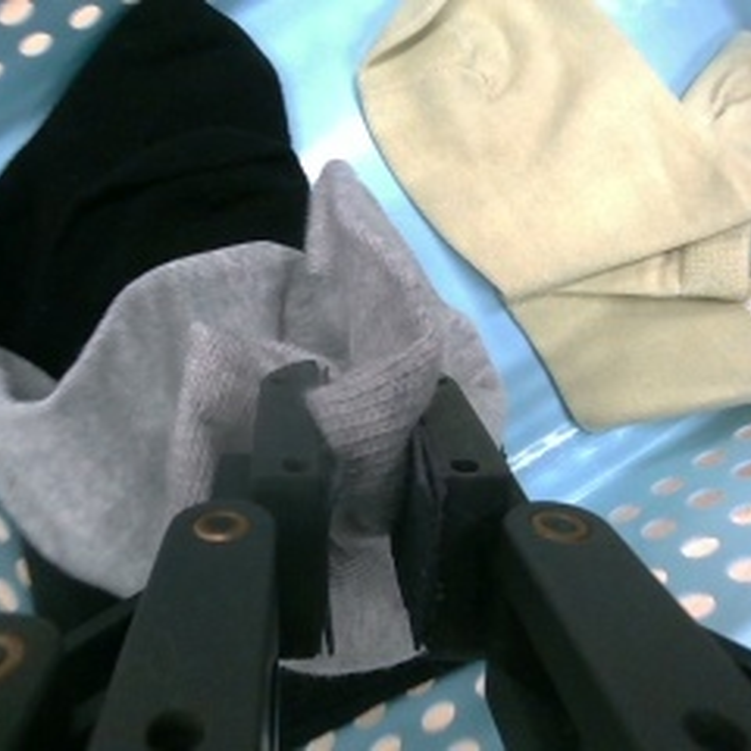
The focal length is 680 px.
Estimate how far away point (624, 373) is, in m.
0.205
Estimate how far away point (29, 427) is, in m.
0.134
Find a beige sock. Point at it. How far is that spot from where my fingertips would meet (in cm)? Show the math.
Where the fingertips would meet: at (346, 420), depth ~ 11.4 cm
Beige sock: at (561, 170), depth ~ 20.1 cm
Forward = object depth - fingertip depth = 20.1 - 11.4 = 8.7 cm
Right of the fingertips ~ 7.2 cm
Down from the fingertips ~ -6.9 cm
Total distance = sqrt(forward**2 + right**2 + down**2) = sqrt(8.7**2 + 7.2**2 + (-6.9)**2) = 13.2 cm
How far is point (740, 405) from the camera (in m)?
0.212
